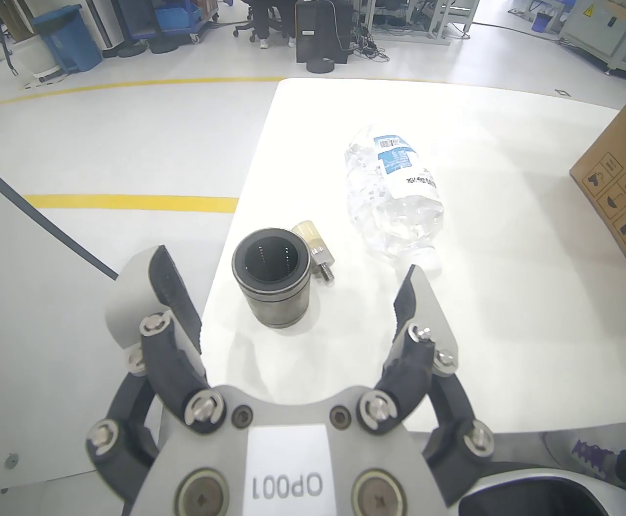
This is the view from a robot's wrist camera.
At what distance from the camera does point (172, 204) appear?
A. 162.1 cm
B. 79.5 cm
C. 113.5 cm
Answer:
C
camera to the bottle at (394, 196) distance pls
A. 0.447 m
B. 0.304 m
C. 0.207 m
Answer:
C
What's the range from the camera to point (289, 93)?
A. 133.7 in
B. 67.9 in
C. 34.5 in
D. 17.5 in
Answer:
D
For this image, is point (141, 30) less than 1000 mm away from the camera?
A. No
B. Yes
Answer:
A
